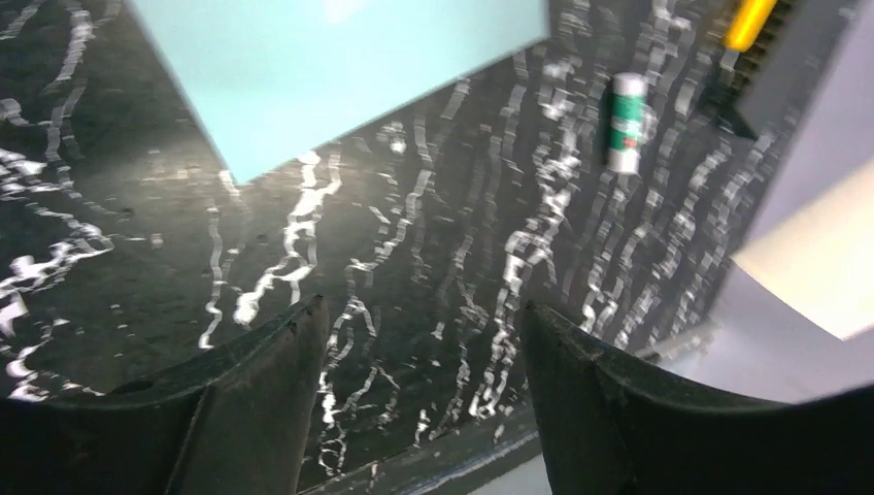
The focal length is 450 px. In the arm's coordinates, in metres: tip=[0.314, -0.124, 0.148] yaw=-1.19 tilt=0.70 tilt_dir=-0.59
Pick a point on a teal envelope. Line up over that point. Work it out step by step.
Teal envelope: at (290, 69)
Going straight down, the gripper lands at: (287, 188)
Offset right in the image ≈ 0.010 m
Offset up in the image ≈ 0.061 m
Image right, in the arm's axes = (cos(yaw), sin(yaw)) = (cos(-1.19), sin(-1.19)) = (0.372, -0.928)
Image up, in the arm's axes = (-sin(yaw), cos(yaw)) = (0.928, 0.372)
Move = offset right · image right + offset up · image up = 0.010 · (0.372, -0.928) + 0.061 · (0.928, 0.372) = (0.060, 0.013) m
New position = tip + move = (0.314, -0.124) + (0.060, 0.013) = (0.374, -0.111) m
Length of the move = √(0.060² + 0.013²) = 0.061 m
Lined up before moving (within 0.02 m)? 0.061 ≥ 0.02, so no
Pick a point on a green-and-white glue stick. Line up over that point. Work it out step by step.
Green-and-white glue stick: at (629, 83)
Going straight down, the gripper lands at: (287, 188)
Offset right in the image ≈ 0.273 m
Offset up in the image ≈ 0.035 m
Image right, in the arm's axes = (cos(yaw), sin(yaw)) = (cos(-1.19), sin(-1.19)) = (0.372, -0.928)
Image up, in the arm's axes = (-sin(yaw), cos(yaw)) = (0.928, 0.372)
Move = offset right · image right + offset up · image up = 0.273 · (0.372, -0.928) + 0.035 · (0.928, 0.372) = (0.134, -0.240) m
New position = tip + move = (0.314, -0.124) + (0.134, -0.240) = (0.448, -0.364) m
Length of the move = √(0.134² + (-0.240)²) = 0.275 m
Lined up before moving (within 0.02 m)? 0.275 ≥ 0.02, so no
